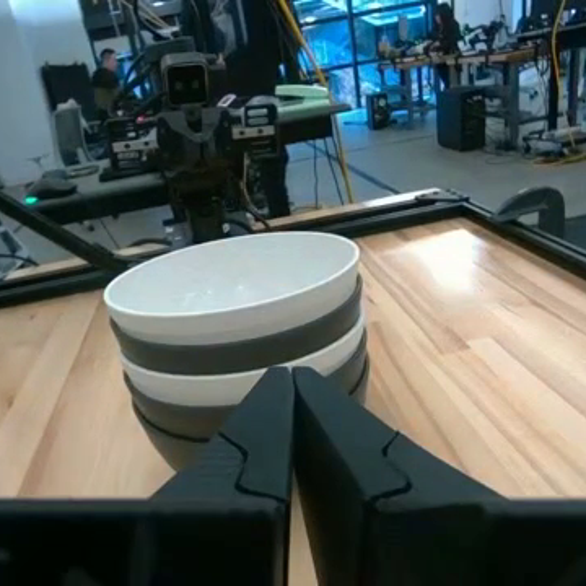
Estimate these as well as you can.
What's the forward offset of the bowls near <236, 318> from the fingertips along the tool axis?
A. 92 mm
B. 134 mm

B

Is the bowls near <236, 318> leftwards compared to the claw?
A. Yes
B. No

A

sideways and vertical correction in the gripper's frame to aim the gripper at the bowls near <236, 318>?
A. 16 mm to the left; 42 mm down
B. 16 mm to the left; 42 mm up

A

